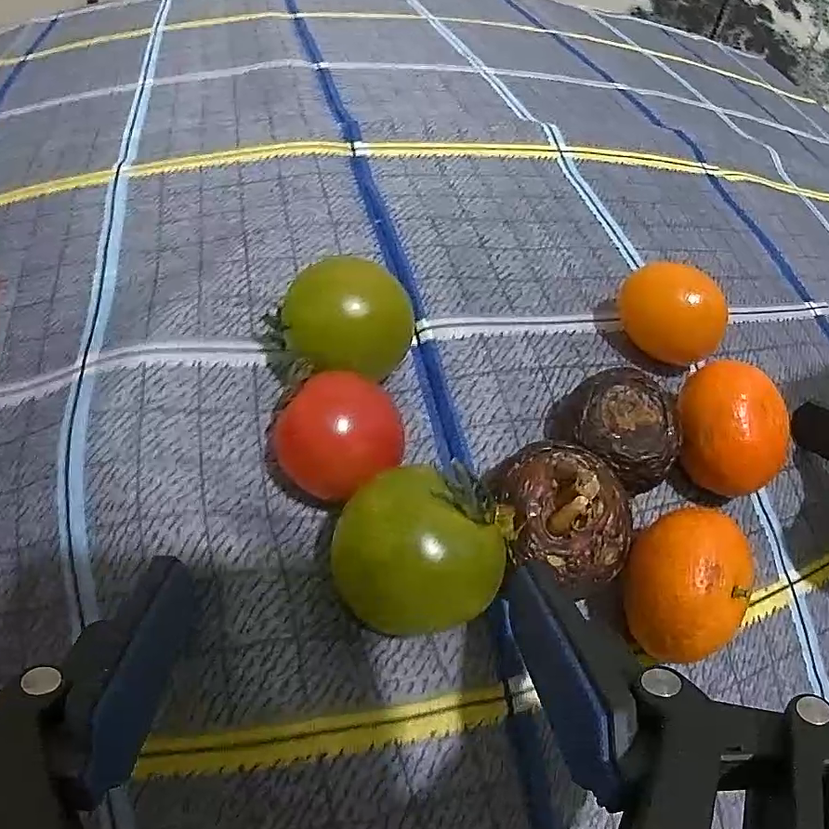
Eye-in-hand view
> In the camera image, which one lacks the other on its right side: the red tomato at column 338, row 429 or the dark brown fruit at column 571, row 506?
the dark brown fruit
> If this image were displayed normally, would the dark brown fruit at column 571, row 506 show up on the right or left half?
right
